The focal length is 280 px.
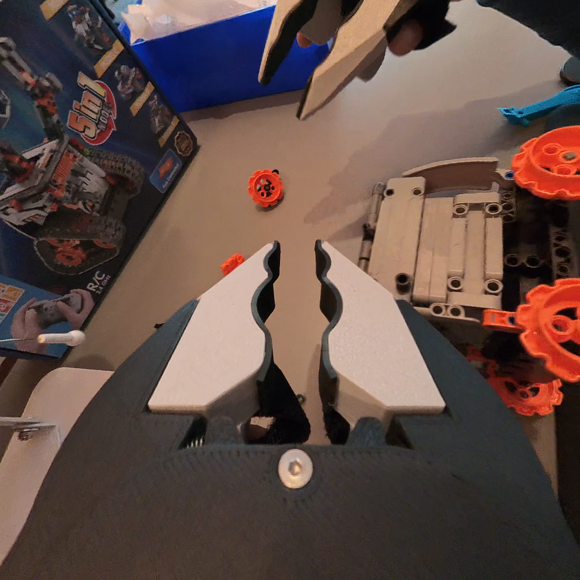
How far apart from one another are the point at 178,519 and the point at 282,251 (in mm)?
258

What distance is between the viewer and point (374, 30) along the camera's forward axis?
5.71 inches

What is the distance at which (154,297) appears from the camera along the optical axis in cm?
31.4

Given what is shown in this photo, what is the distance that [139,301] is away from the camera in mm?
317

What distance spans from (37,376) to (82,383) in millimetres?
69

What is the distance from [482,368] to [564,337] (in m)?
0.122

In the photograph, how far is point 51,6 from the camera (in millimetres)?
227

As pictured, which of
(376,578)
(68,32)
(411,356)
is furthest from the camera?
(68,32)

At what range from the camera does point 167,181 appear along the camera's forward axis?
0.361 m

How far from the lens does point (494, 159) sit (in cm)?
15.4

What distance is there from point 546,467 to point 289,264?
0.237 m

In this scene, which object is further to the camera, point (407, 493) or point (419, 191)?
point (419, 191)

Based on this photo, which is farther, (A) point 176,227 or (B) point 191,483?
(A) point 176,227

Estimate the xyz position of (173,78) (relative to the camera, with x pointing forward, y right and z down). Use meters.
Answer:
(0.384, -0.164, -0.301)

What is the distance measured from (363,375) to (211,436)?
0.121 ft

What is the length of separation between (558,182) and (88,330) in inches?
16.01

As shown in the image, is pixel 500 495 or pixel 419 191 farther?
pixel 419 191

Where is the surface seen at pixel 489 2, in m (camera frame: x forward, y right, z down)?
(0.202, 0.156, -0.226)

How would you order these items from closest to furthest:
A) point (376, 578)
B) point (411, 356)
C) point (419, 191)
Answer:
point (376, 578) < point (411, 356) < point (419, 191)

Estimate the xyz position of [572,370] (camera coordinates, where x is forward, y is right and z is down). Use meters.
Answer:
(0.095, 0.097, 0.027)

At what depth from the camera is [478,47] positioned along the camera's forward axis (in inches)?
12.71

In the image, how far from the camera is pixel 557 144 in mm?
123

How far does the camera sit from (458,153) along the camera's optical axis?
277 millimetres
